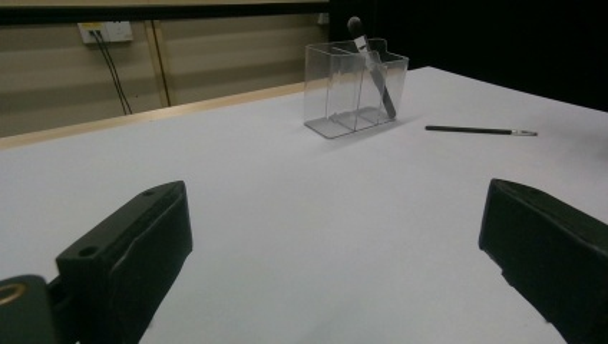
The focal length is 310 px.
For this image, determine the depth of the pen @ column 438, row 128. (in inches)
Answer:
16.3 in, roughly.
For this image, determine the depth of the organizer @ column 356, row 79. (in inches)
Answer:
14.0 in, roughly.
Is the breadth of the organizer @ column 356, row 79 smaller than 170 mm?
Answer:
yes
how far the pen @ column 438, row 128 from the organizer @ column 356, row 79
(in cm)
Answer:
I'd say 14.1 cm.
